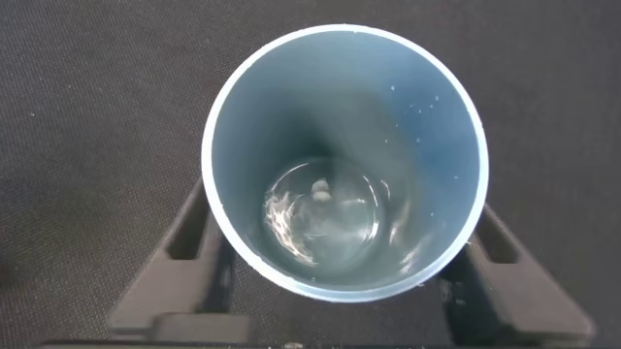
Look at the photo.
How much distance separates the camera from the point at x=392, y=316, in centimeters? A rough figure will do. Leave out the unit. 52
Are the camera and the point at x=435, y=44 separated by more than 50 centimetres? Return a boolean. True
Range to the point at x=309, y=309, in centimeters? A rough figure will do. Leave out the unit. 51
Any idea how far the point at x=392, y=316 is from the point at x=433, y=298, in centimeters? A rough figure will do. Leave out the unit. 8
Find the distance between the point at x=309, y=309 and the point at x=158, y=215. In centimeters, please. A rough figure will do. Leave out the unit. 30
Distance of the point at x=158, y=215 from the lens, in centimeters? A rough figure will do. Leave out the unit. 54
Can you measure the point at x=21, y=204 to the point at x=435, y=44, in centimeters? A rough figure will do. Leave out the unit. 82
What depth would a depth sensor at the camera report for the point at x=433, y=298, in centimeters? A rough figure will do. Leave out the unit. 54
